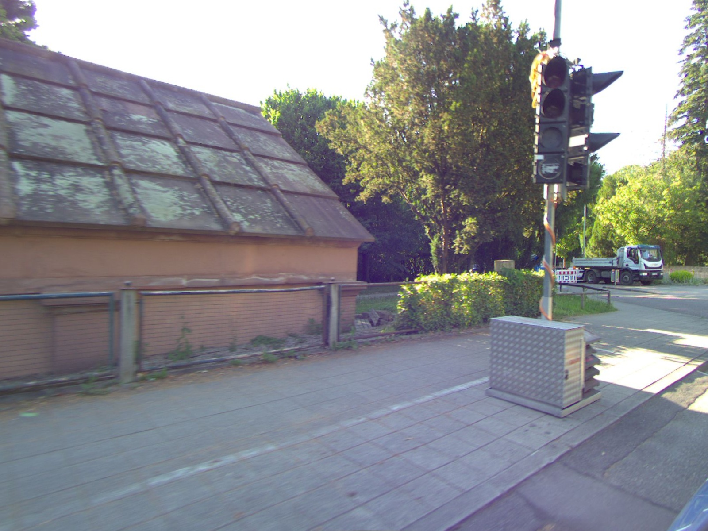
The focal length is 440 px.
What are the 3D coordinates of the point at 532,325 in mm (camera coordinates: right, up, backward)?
(3651, -1182, -8842)

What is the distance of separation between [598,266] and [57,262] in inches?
1438

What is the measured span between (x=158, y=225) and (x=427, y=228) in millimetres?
6669

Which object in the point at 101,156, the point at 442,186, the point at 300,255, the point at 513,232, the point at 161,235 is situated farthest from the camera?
the point at 513,232

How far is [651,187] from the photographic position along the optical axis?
1630 inches

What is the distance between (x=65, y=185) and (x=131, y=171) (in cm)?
105

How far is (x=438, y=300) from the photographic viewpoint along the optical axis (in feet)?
25.7

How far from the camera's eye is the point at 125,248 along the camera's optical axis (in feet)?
18.5

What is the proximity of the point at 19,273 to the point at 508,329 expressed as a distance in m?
7.47

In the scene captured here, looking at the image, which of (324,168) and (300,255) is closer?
(300,255)

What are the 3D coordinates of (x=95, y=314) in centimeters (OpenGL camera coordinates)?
(-315, -57, -548)

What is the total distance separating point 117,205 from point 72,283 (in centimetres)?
103

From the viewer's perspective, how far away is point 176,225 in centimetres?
579

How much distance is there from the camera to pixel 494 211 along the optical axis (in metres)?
9.46

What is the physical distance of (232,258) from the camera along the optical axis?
6603 millimetres

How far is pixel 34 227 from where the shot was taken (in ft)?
16.4

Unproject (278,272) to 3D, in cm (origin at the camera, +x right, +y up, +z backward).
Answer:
(-122, -11, -714)

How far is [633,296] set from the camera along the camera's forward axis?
62.5 ft

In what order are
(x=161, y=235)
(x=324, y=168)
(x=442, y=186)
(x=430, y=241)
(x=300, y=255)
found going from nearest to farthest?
1. (x=161, y=235)
2. (x=300, y=255)
3. (x=442, y=186)
4. (x=430, y=241)
5. (x=324, y=168)

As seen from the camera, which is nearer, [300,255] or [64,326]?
[64,326]

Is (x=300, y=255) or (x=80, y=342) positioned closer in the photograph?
(x=80, y=342)

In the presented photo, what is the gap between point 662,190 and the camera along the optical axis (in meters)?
41.9

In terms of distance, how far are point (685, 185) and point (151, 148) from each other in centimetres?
4844
